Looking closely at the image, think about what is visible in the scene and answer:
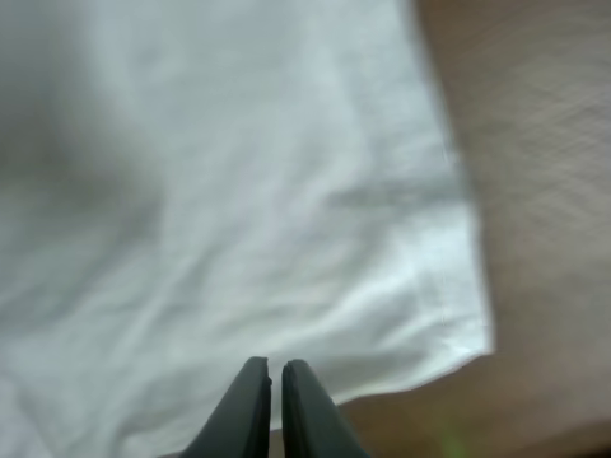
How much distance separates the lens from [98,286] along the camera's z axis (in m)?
0.148

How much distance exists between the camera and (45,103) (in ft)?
0.379

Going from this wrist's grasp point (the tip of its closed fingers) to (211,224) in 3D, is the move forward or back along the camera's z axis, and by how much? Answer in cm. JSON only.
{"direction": "forward", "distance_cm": 4.3}

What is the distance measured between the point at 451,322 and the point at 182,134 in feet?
0.400

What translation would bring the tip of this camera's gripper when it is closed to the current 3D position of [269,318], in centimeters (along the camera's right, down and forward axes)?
(-0.7, 0.0, 6.3)

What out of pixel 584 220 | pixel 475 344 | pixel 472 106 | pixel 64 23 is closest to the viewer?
pixel 64 23

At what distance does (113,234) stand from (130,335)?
0.046 meters

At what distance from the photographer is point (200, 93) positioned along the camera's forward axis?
118 millimetres

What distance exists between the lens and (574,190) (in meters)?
0.142

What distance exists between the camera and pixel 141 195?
0.431ft

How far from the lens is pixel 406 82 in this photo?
0.395ft

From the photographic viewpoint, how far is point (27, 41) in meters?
0.107

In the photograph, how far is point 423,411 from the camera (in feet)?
0.631

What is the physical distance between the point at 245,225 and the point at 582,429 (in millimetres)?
190

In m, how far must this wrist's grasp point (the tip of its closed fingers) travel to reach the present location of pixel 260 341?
0.071

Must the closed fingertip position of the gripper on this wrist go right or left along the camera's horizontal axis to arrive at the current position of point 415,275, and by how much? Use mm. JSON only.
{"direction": "right", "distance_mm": 46}

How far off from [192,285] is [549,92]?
13.1cm

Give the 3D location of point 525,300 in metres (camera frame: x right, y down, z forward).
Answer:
(0.084, 0.028, 0.164)

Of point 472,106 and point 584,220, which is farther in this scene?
point 584,220

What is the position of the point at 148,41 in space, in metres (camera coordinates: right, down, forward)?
(-0.043, -0.052, 0.110)

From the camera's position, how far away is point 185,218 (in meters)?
0.136

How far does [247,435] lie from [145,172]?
9.3 centimetres

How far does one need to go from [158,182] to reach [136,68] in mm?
35

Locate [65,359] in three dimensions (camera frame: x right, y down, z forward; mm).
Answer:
(-100, 55, 165)

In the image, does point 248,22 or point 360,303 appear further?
point 360,303

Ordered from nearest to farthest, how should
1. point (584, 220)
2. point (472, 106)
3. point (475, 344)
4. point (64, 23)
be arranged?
1. point (64, 23)
2. point (472, 106)
3. point (584, 220)
4. point (475, 344)
